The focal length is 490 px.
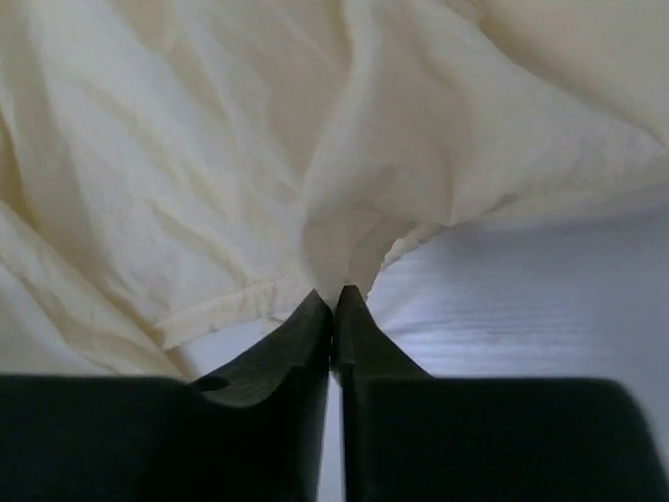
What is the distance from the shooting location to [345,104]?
0.185 meters

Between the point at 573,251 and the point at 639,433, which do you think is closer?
the point at 639,433

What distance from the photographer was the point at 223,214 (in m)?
0.235

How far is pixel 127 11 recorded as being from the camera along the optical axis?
238mm

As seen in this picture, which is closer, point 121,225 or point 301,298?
point 301,298

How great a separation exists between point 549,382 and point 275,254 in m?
0.197

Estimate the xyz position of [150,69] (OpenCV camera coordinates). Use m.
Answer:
(-0.091, -0.089, 0.239)

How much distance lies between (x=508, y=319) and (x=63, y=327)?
0.249m

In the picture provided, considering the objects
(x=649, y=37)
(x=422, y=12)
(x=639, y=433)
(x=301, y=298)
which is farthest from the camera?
(x=301, y=298)

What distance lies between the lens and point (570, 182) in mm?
159

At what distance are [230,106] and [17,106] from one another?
0.164 meters

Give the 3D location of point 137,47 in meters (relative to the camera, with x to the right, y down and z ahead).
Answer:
(-0.097, -0.101, 0.239)

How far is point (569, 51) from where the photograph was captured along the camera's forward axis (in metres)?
0.159

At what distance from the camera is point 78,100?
0.272 m

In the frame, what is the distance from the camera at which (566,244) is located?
16.3 centimetres

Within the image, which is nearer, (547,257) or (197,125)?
(547,257)

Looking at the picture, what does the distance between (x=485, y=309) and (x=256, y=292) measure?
110 mm

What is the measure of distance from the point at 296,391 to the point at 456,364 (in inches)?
5.37

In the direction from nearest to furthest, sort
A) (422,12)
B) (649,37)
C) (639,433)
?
1. (639,433)
2. (649,37)
3. (422,12)

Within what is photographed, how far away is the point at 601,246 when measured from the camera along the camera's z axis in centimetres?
15.8

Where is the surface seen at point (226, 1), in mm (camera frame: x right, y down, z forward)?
(-45, -104, 199)

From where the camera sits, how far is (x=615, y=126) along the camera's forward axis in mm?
149

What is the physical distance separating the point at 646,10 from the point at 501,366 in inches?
5.16
